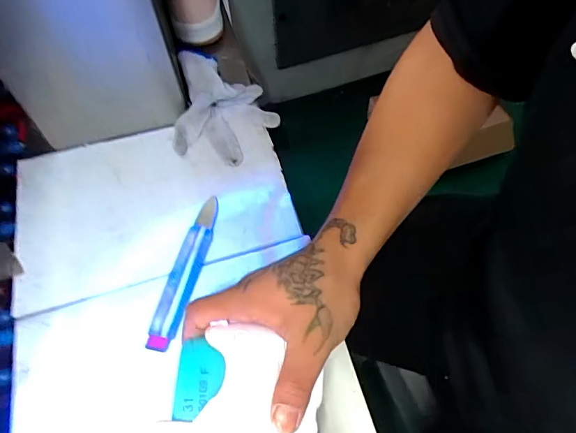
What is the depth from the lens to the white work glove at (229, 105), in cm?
52.5
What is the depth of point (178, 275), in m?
0.42
